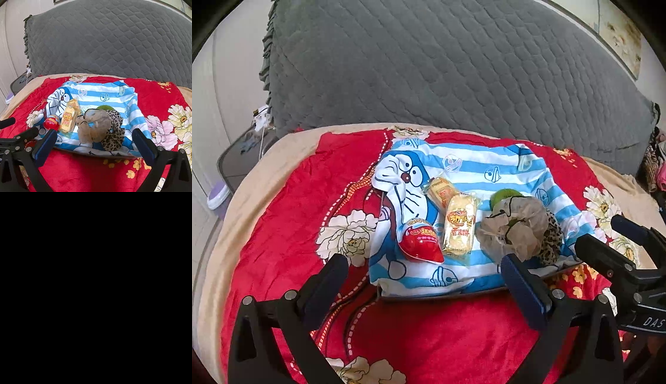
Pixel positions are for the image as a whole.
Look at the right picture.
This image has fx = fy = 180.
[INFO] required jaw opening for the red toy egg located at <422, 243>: 46 mm.
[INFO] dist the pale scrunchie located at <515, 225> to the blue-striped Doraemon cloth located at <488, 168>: 164 mm.
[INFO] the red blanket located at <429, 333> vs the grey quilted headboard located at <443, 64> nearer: The red blanket.
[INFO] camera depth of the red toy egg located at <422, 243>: 202 mm.
